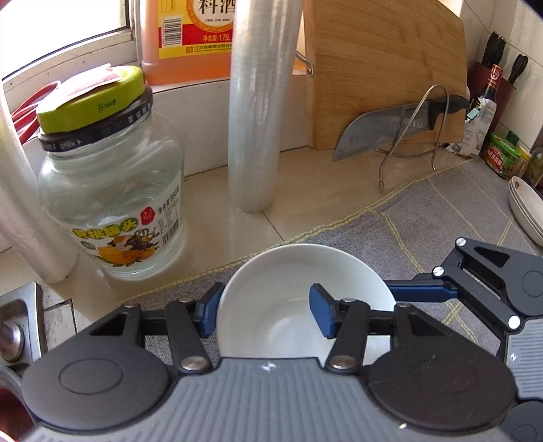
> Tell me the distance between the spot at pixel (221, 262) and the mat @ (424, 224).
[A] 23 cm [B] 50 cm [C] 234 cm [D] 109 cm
A
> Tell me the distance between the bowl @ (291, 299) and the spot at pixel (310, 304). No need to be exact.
3 cm
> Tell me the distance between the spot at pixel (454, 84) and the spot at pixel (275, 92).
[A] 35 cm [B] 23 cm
A
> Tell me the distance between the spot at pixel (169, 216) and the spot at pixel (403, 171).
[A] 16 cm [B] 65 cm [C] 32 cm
C
